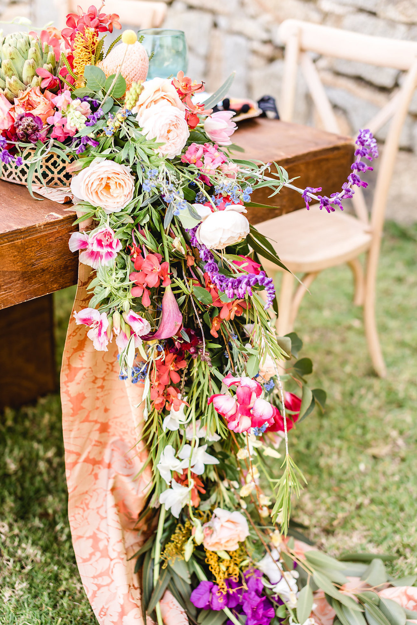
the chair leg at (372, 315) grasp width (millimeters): 36
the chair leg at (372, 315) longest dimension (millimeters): 403
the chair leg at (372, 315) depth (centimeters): 251
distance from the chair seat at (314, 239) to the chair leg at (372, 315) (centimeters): 36
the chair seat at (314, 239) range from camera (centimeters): 231
